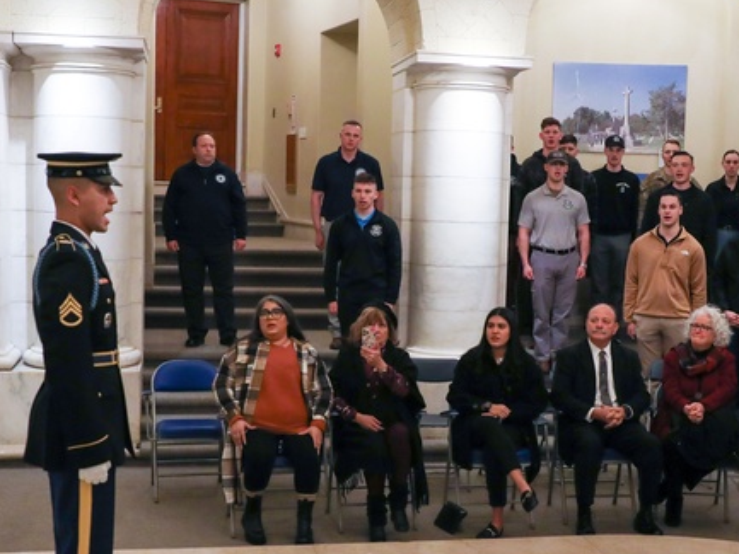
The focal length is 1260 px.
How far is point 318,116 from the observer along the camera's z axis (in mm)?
12504

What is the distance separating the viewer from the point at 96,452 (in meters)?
3.65

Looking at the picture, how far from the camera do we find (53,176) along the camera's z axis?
12.3 ft

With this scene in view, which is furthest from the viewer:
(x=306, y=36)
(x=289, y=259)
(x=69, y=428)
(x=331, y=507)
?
(x=306, y=36)

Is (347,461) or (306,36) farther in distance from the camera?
(306,36)

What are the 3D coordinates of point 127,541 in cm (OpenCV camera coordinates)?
(-113, 123, 589)

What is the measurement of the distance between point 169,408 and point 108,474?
3.97 metres

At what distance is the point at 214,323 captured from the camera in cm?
956

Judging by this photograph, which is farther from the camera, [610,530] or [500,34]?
[500,34]

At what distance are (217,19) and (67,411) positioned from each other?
1098 centimetres

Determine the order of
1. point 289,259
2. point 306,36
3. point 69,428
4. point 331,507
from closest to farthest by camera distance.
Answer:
point 69,428, point 331,507, point 289,259, point 306,36

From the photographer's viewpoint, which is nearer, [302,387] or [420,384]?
[302,387]

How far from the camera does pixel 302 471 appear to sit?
19.2 feet

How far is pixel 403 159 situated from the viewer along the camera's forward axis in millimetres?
8252

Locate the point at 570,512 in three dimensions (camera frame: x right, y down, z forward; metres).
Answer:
(1.08, 1.27, 6.70)

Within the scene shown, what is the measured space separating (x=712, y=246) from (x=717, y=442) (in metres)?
2.42

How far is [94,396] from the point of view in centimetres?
365

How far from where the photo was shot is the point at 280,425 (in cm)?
599

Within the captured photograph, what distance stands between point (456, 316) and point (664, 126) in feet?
13.7

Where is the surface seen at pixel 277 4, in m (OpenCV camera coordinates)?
(-0.99, -2.95, 13.88)

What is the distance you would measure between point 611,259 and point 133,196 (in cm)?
333

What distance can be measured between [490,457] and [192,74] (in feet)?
29.3

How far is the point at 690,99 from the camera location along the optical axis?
11.2m
